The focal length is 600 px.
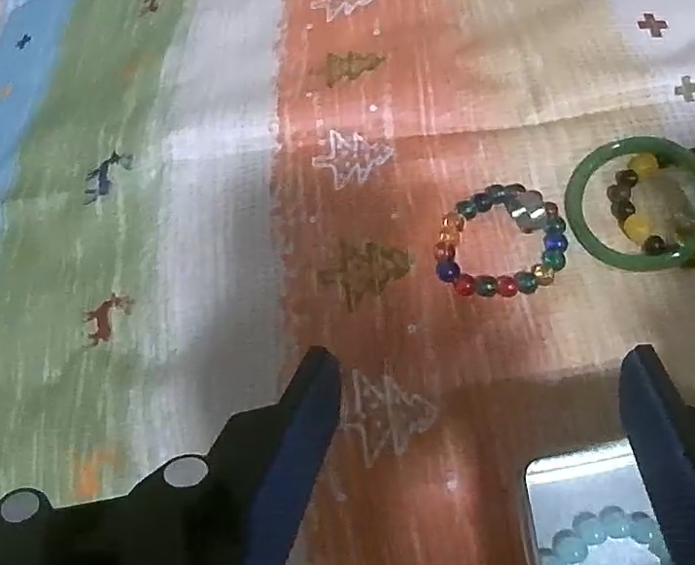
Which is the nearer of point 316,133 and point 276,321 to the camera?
point 276,321

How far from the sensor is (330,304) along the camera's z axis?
0.266 metres

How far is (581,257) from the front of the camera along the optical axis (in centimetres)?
26.0

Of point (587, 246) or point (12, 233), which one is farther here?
point (12, 233)

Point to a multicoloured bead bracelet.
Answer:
[503,243]

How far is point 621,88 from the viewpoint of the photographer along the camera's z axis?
0.291m

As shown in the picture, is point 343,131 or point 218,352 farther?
point 343,131

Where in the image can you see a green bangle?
[640,204]

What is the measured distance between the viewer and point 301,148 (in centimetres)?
30.7

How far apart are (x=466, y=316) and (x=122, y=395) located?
0.164m

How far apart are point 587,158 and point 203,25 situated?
259 mm

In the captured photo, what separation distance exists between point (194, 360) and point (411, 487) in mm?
111

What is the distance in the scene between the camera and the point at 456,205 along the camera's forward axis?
28.0 cm

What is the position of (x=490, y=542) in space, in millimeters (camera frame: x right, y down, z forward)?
(50, 102, 212)

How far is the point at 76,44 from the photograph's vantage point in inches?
15.34

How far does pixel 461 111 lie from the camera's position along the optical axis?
30.4 centimetres

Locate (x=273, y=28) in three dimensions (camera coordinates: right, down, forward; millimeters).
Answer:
(-52, -157, 353)

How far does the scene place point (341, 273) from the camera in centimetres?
27.3

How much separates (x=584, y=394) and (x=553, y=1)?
9.70 inches

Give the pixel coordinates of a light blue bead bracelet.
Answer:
(591, 540)
